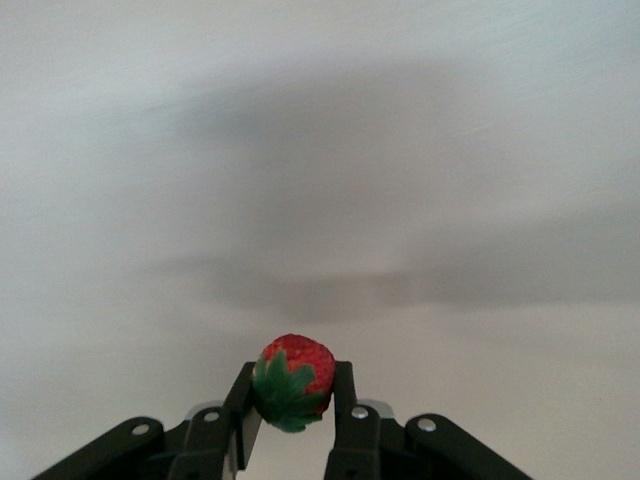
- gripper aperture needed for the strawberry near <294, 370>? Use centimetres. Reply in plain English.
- A grasp on the strawberry near <294, 370> requires a jaw opening of about 2.7 centimetres.
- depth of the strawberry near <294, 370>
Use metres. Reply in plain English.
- Looking through the camera, the strawberry near <294, 370> is about 0.128 metres away.
